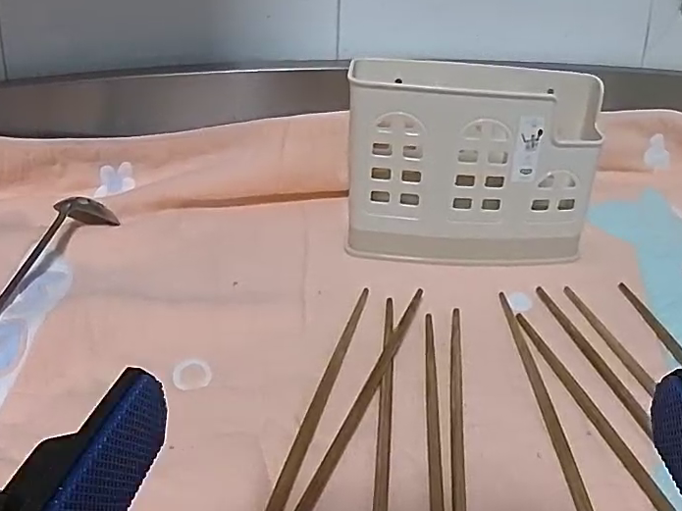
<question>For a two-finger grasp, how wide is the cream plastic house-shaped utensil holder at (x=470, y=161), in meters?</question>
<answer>0.19 m</answer>
